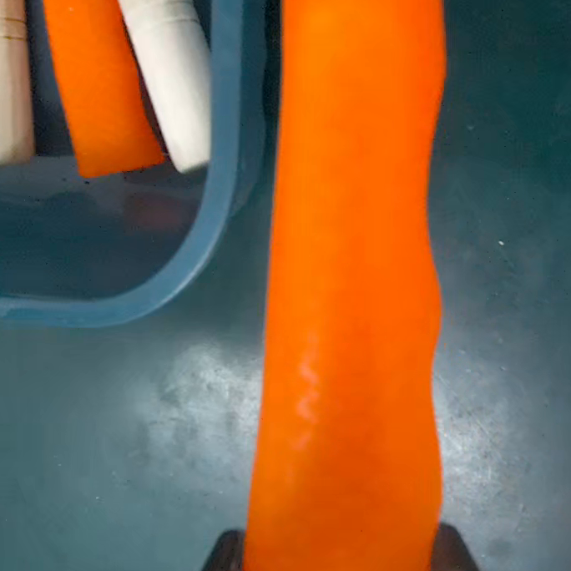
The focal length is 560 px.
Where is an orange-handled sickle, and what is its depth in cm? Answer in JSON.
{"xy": [346, 491], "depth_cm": 7.6}
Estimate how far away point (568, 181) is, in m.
0.196
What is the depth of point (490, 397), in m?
0.215
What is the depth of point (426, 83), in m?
0.085
